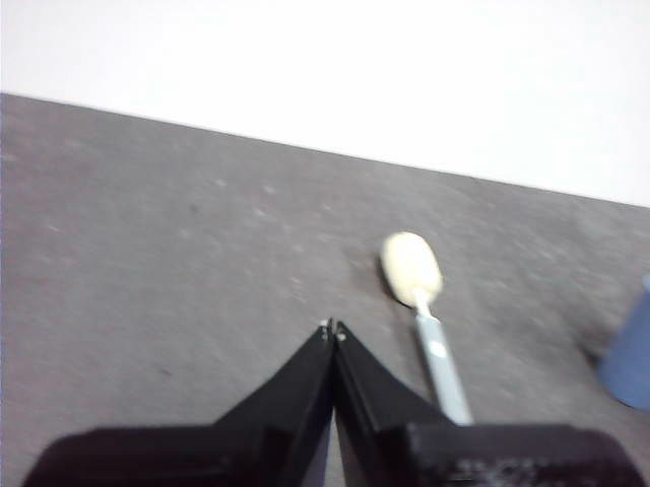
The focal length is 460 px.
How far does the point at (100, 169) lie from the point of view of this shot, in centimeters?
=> 54.8 centimeters
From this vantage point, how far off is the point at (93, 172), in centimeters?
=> 54.0 centimeters
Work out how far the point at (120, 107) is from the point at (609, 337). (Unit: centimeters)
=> 73.9 centimeters
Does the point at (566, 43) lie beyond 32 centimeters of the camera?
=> yep
